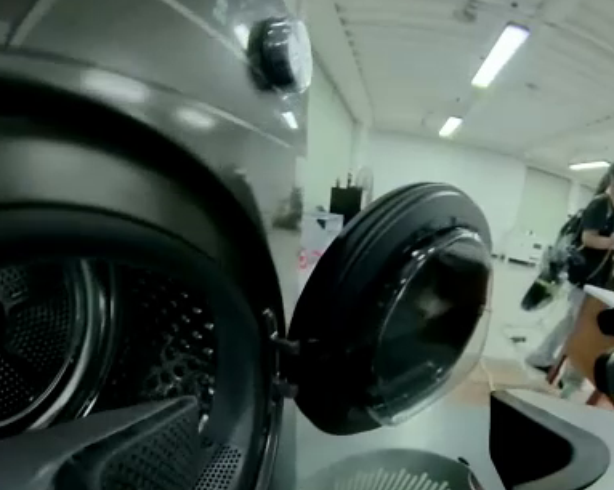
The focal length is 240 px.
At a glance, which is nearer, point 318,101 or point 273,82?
point 273,82

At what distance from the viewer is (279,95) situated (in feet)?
0.622

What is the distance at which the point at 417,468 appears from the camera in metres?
0.276

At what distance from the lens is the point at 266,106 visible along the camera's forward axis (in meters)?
0.177

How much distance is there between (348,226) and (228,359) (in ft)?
0.653

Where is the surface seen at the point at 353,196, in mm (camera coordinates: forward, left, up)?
(2870, -547, 595)

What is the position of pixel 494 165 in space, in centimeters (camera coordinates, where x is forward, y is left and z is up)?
(459.3, -424.8, 200.9)

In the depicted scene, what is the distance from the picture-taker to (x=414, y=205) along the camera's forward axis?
0.269 meters

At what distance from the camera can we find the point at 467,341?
416mm

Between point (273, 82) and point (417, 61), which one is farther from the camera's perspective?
point (417, 61)

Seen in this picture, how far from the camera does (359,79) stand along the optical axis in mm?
3420

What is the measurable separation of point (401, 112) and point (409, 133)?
91.1 cm

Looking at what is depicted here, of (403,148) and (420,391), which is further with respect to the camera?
(403,148)

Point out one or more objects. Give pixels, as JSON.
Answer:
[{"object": "person", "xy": [601, 250]}]

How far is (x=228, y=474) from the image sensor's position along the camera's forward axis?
21.8cm

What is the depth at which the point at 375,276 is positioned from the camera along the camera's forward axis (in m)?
0.254

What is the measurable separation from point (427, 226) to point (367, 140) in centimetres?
592.3

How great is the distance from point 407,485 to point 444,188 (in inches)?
20.50
